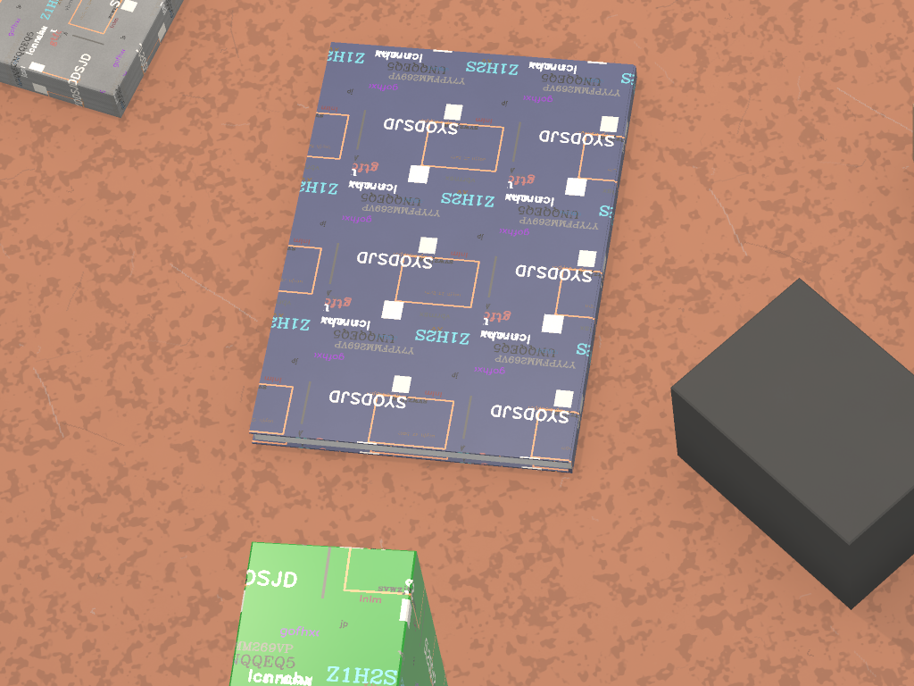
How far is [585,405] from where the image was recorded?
189.0 cm

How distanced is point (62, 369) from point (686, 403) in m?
0.323

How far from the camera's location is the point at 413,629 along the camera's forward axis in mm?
1622

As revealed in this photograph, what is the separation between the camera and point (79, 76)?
199.2cm

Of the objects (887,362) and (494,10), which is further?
(494,10)

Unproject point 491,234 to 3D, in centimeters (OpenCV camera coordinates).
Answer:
(1.7, -5.3, 193.2)

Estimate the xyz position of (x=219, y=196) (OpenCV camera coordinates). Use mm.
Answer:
(-120, -74, 1973)

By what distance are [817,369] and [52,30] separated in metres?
0.456

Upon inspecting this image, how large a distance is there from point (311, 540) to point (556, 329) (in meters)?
0.158

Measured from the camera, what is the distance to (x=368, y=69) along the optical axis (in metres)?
1.990

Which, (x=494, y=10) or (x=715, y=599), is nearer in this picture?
(x=715, y=599)

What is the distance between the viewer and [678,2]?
78.94 inches

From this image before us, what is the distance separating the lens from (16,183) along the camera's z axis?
198.9 centimetres

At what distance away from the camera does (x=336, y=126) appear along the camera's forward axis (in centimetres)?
197.4

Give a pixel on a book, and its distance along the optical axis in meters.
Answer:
(447, 257), 1.927 meters

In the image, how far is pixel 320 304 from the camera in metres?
1.921

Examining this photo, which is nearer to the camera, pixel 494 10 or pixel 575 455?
pixel 575 455

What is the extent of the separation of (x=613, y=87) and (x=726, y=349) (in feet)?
0.665
